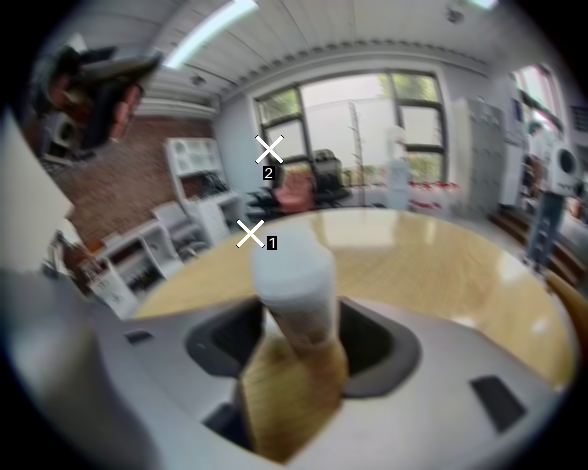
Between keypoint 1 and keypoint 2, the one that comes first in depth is keypoint 1.
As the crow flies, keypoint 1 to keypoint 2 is 3.00 meters.
